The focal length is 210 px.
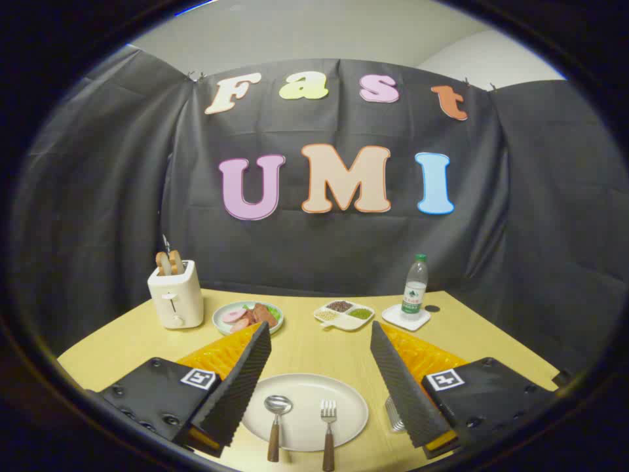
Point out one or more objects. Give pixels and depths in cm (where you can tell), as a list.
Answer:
- yellow desk [311, 341]: 49.0 cm
- wire cutlery holder [394, 413]
- spoon [277, 408]
- white plate [306, 412]

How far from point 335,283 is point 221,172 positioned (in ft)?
2.255

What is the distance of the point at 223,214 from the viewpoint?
0.804 metres

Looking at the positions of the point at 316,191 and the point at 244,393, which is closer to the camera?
the point at 244,393

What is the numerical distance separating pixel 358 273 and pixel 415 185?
452 mm

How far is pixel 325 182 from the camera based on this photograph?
30.22 inches

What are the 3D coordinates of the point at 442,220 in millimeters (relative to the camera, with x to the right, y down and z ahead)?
(519, -78, 763)

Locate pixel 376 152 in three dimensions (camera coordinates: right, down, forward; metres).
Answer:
(0.230, -0.369, 0.740)

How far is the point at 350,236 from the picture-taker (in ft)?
2.592

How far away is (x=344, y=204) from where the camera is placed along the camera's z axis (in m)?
0.774

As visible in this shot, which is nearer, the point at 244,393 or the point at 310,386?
the point at 244,393

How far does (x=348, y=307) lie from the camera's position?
0.668 meters

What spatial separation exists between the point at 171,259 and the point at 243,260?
336 millimetres

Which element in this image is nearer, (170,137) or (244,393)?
(244,393)

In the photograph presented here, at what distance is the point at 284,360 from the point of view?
0.399 m

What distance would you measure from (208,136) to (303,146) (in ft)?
1.436

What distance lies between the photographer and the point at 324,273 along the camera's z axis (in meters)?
0.813

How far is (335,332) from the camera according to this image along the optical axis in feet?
1.764
